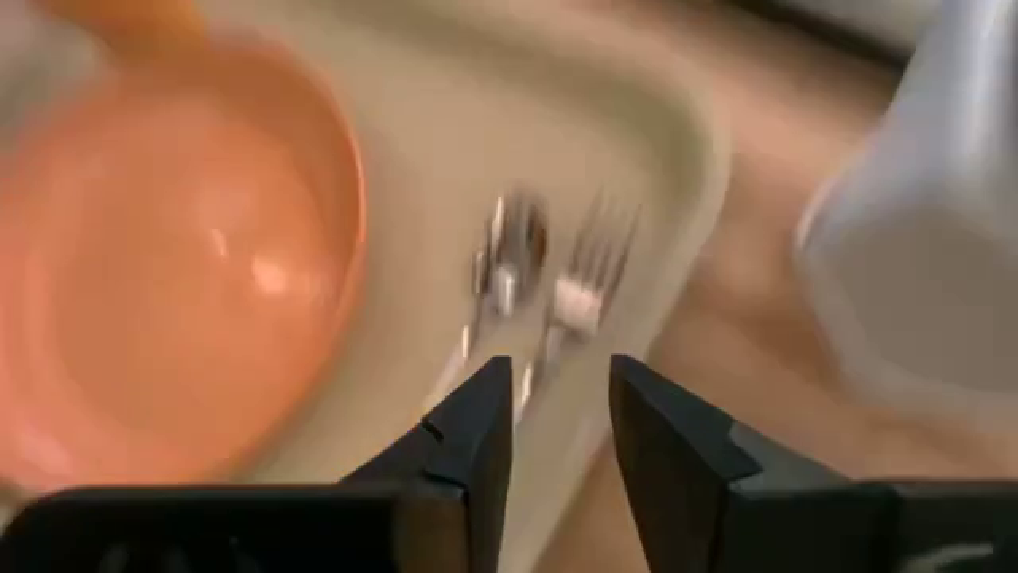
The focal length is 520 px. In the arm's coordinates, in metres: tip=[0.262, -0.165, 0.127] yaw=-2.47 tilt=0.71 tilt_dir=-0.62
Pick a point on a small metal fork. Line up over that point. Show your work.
Small metal fork: at (589, 280)
Where the gripper would land: (611, 421)
Gap right in the image: about -0.007 m
Gap up in the image: about 0.068 m
Image right, in the arm's axes = (cos(yaw), sin(yaw)) = (cos(-2.47), sin(-2.47)) = (-0.783, -0.622)
Image up, in the arm's axes = (-sin(yaw), cos(yaw)) = (0.622, -0.783)
Move = gap right * image right + gap up * image up = -0.007 * (-0.783, -0.622) + 0.068 * (0.622, -0.783) = (0.048, -0.049) m
New position = tip + move = (0.262, -0.165) + (0.048, -0.049) = (0.310, -0.214) m
Distance to move = sqrt(0.048^2 + (-0.049)^2) = 0.069 m
Lined up already (within 0.02 m)? 0.069 >= 0.02, so no
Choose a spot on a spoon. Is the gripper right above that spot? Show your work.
Spoon: at (511, 255)
Where the gripper would land: (611, 421)
Gap right in the image: about -0.047 m
Gap up in the image: about 0.085 m
Image right, in the arm's axes = (cos(yaw), sin(yaw)) = (cos(-2.47), sin(-2.47)) = (-0.783, -0.622)
Image up, in the arm's axes = (-sin(yaw), cos(yaw)) = (0.622, -0.783)
Move = gap right * image right + gap up * image up = -0.047 * (-0.783, -0.622) + 0.085 * (0.622, -0.783) = (0.090, -0.037) m
New position = tip + move = (0.262, -0.165) + (0.090, -0.037) = (0.352, -0.202) m
Distance to move = sqrt(0.090^2 + (-0.037)^2) = 0.097 m
Lined up (within 0.02 m)? 0.097 >= 0.02, so no
